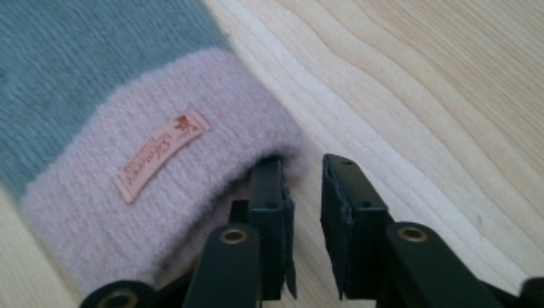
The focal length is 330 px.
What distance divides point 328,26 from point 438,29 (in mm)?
54

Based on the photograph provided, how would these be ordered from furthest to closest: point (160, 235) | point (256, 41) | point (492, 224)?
point (256, 41)
point (492, 224)
point (160, 235)

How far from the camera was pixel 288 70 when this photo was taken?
0.149m

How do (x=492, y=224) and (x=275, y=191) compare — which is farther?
(x=492, y=224)

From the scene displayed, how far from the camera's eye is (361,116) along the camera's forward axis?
5.67 inches

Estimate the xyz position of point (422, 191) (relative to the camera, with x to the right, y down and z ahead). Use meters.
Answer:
(0.062, 0.015, 0.135)

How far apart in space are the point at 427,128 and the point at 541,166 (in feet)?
0.167

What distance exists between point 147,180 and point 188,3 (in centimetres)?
9.2

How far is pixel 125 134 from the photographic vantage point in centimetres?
10.2

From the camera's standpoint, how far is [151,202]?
3.69 inches

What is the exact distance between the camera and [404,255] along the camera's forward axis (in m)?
0.062

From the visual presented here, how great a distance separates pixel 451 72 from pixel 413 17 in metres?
0.033

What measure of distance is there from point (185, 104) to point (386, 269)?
0.073 m

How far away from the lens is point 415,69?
15.3 centimetres

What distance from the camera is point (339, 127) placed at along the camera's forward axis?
0.142 metres

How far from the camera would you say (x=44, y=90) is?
0.427ft

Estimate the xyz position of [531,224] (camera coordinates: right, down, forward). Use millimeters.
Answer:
(105, 29, 133)

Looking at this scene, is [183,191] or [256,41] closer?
[183,191]

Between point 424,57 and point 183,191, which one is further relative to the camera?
point 424,57

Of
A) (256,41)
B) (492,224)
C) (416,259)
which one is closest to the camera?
(416,259)

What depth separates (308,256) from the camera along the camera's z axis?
0.125m

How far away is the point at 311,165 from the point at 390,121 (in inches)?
1.61

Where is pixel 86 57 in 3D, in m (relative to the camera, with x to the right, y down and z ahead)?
(-0.076, -0.040, 0.136)
